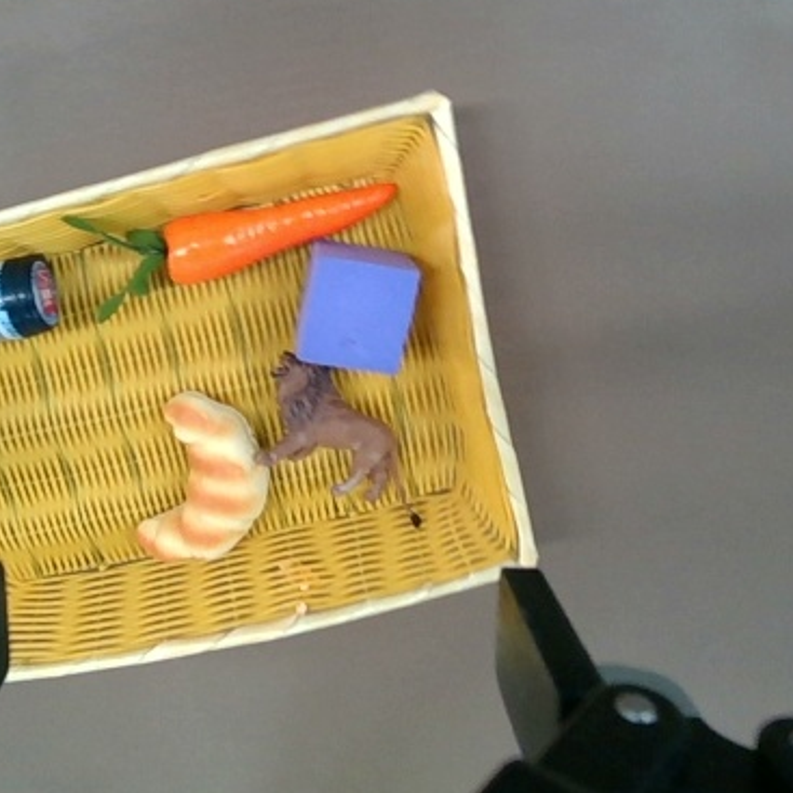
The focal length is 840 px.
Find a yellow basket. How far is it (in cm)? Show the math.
Location: (24, 452)
Edge pixels: (111, 181), (235, 645)
Apparent span = sqrt((235 - 111)^2 + (645 - 181)^2) = 480 px
Real span: about 29.2 cm
Depth = focal length * real span / apparent span = 840 * 29.2 / 480 = 51.1 cm
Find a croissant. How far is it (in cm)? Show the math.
Location: (227, 489)
Edge pixels: (191, 557), (226, 406)
Apparent span = sqrt((226 - 191)^2 + (557 - 406)^2) = 155 px
Real span: about 10.1 cm
Depth = focal length * real span / apparent span = 840 * 10.1 / 155 = 54.7 cm
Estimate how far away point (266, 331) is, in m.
0.537
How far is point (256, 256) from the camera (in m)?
0.497
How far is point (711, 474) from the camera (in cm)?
55.2
